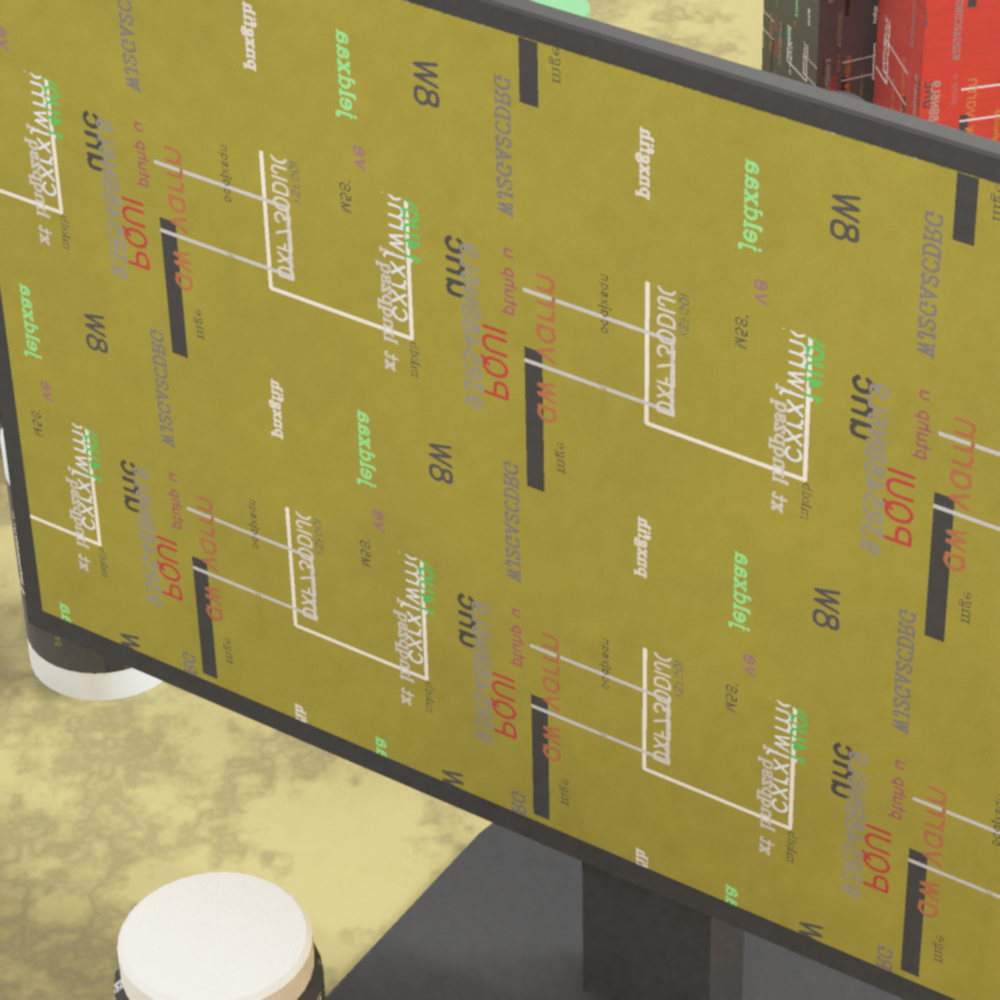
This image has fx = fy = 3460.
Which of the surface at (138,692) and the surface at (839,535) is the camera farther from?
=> surface at (138,692)
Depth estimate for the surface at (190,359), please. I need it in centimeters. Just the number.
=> 122.9
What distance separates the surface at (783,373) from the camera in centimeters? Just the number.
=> 107.4
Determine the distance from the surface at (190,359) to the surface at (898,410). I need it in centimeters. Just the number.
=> 29.0
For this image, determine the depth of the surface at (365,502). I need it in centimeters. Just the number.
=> 121.7
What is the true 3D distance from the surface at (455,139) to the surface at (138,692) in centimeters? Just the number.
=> 44.3
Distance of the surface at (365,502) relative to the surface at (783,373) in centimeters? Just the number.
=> 20.2
